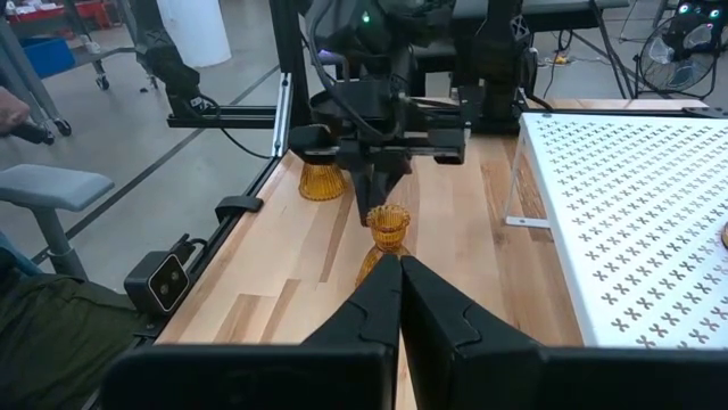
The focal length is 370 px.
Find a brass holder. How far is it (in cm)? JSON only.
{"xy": [322, 186], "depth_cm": 50.9}
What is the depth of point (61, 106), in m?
3.484
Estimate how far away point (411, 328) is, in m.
0.083
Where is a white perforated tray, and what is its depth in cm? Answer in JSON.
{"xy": [630, 171], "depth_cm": 27.3}
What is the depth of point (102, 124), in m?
3.129
